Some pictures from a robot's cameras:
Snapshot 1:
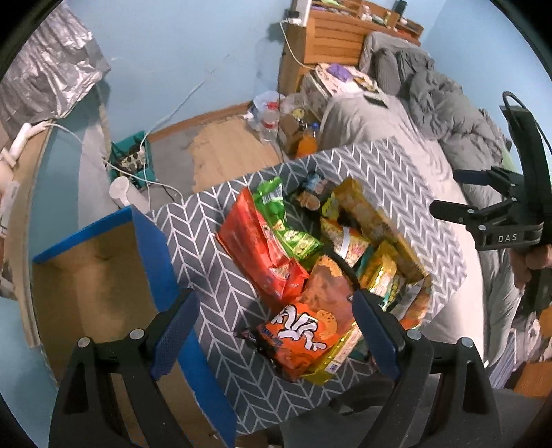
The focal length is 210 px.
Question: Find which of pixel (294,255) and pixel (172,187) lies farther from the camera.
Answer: pixel (172,187)

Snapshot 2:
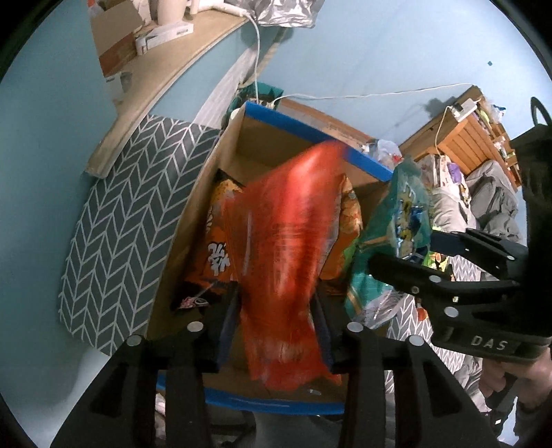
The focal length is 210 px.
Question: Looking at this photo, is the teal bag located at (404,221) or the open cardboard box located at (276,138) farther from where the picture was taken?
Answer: the open cardboard box

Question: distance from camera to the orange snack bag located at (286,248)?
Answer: 0.084 m

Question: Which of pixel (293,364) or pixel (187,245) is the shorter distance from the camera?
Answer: pixel (293,364)

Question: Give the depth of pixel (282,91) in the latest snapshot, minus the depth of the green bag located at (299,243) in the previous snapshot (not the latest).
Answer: 0.900 m

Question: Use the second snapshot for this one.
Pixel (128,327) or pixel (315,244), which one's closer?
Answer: pixel (315,244)

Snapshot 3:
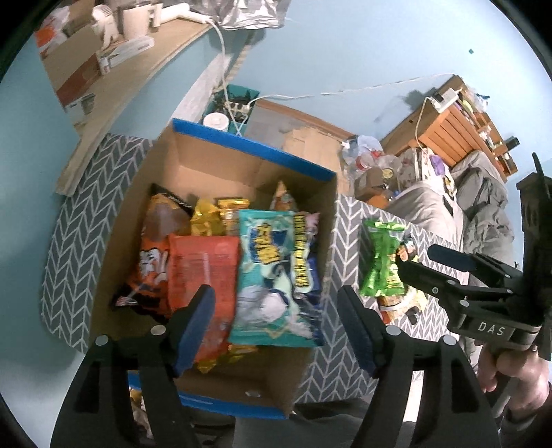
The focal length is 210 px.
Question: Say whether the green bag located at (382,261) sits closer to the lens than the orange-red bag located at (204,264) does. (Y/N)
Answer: N

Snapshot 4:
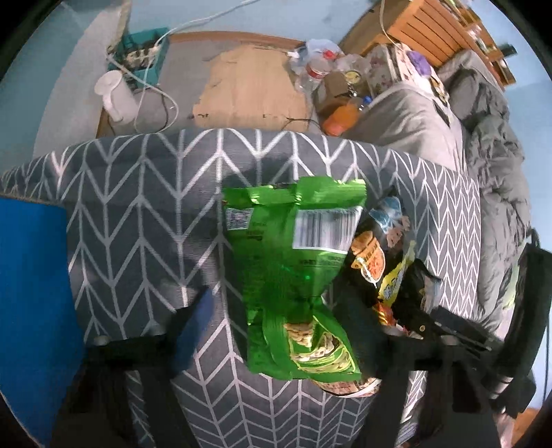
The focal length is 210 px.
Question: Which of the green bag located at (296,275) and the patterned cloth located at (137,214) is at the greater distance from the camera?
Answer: the patterned cloth

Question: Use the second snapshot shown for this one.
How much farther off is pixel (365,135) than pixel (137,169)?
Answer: 1.079 m

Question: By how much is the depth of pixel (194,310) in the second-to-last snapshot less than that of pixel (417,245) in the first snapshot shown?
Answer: 0.254 m

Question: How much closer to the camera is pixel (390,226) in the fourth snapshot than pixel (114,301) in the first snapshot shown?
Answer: 0.110 m

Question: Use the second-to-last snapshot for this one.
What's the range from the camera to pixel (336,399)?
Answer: 0.284 m

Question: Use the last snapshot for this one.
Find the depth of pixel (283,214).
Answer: 0.103 m

